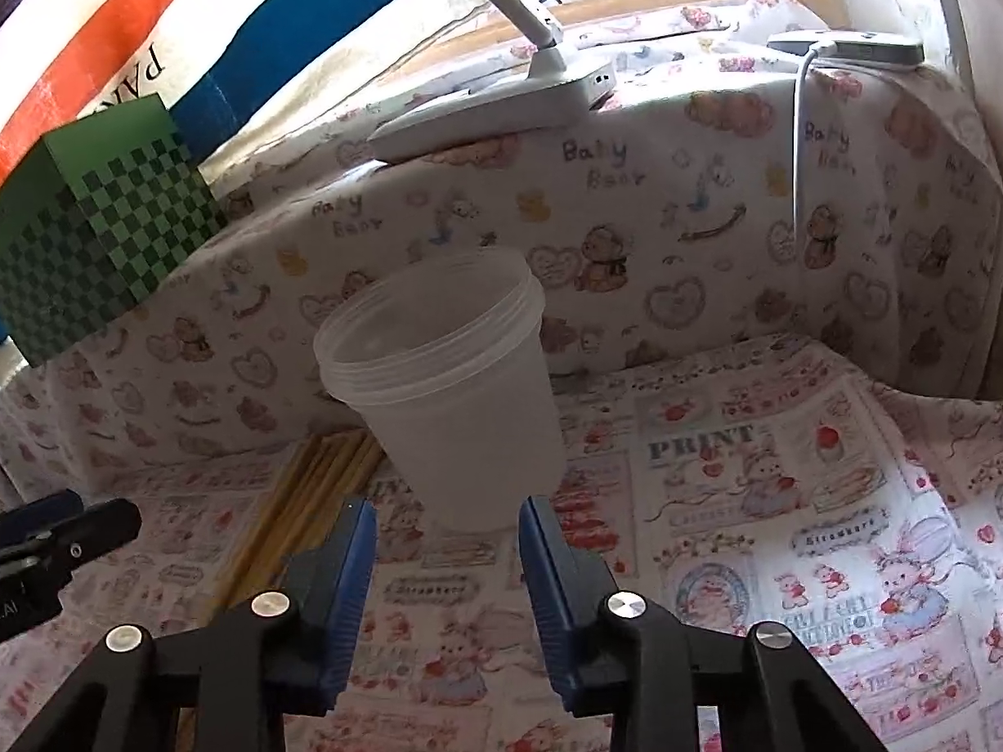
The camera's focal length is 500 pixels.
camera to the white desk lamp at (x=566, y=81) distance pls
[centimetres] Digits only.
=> 18.8
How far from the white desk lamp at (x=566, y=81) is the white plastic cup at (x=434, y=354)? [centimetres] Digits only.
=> 13.6
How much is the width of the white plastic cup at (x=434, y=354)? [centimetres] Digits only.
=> 7.9
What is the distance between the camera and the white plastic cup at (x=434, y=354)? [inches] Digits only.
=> 6.6
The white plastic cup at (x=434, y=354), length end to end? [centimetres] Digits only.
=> 13.1
